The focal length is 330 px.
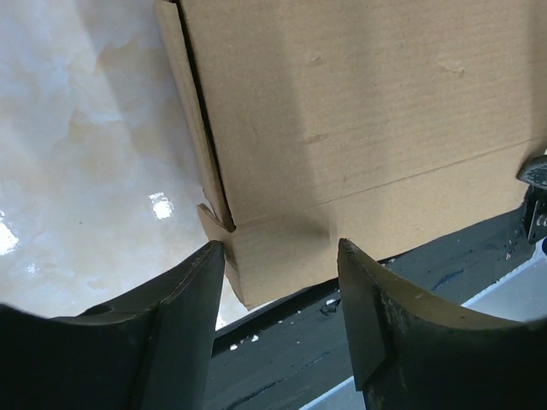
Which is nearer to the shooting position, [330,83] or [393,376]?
[393,376]

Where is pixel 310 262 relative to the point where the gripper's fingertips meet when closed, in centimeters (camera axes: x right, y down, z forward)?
(1.4, 0.7, 0.4)

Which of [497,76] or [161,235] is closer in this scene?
[497,76]

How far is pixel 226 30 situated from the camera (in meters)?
0.107

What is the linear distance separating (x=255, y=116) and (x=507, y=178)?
0.145 metres

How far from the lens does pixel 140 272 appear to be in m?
0.189

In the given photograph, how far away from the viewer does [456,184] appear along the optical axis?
0.166 meters

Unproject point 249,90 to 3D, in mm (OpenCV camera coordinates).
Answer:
(-10, -39, 115)

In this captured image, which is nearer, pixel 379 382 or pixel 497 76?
pixel 379 382

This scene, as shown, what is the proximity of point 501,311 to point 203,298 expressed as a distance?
46.5 centimetres

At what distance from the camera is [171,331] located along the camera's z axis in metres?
0.080

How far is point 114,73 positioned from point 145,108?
0.019 metres

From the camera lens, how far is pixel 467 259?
0.339 metres

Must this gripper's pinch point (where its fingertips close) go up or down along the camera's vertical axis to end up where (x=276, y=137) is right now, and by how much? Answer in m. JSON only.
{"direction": "up", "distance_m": 0.044}

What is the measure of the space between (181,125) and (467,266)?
318 mm

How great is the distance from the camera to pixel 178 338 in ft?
0.279

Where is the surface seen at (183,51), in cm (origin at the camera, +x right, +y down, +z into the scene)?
(-3.1, -5.0, 10.8)

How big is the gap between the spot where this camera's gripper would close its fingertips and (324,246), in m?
0.020

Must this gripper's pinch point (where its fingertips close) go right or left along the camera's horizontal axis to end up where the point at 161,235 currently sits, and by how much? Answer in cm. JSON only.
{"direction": "left", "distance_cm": 6.6}

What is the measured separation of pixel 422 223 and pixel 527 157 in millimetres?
70

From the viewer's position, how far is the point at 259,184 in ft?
0.422

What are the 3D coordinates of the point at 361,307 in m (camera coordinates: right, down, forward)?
(0.026, 0.031, 0.103)

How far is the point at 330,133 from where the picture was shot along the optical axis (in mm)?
130

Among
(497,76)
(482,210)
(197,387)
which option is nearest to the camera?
(197,387)

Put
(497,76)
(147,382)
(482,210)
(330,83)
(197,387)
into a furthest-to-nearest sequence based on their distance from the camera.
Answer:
(482,210), (497,76), (330,83), (197,387), (147,382)

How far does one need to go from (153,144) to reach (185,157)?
17 mm

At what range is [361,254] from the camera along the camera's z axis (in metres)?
0.121
